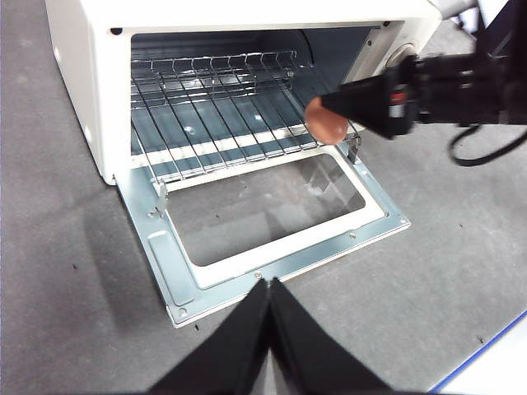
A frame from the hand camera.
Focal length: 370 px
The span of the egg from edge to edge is 3.4 cm.
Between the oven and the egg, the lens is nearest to the oven.
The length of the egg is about 5.6 cm.
